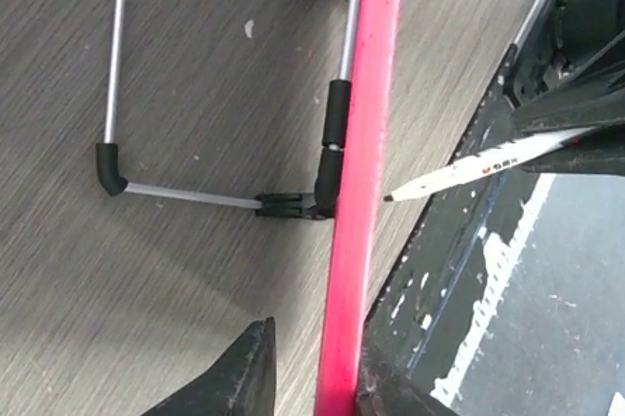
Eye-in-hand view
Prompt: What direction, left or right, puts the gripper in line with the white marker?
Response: right

